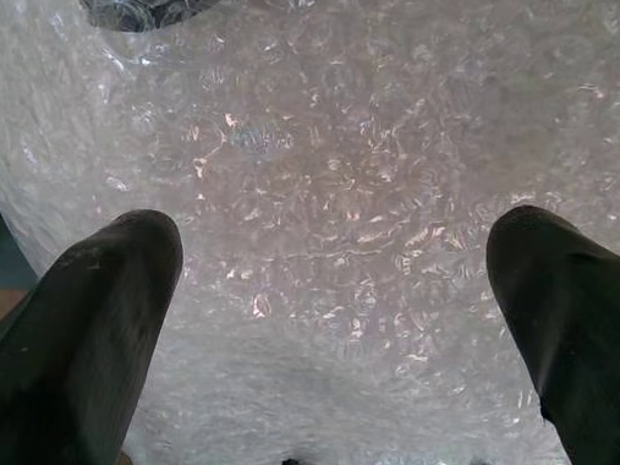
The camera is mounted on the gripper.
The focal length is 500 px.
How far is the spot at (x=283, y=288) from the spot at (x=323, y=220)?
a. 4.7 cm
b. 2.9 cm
b
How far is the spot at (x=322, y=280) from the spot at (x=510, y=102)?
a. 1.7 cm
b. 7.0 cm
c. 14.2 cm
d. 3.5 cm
b
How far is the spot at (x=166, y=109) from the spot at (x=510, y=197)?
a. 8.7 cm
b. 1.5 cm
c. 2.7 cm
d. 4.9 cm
a
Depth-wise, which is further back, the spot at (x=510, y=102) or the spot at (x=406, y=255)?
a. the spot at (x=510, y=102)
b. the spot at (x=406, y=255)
b
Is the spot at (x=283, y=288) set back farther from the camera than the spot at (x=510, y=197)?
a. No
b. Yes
b
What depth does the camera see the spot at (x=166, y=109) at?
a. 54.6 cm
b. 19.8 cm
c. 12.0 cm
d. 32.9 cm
c
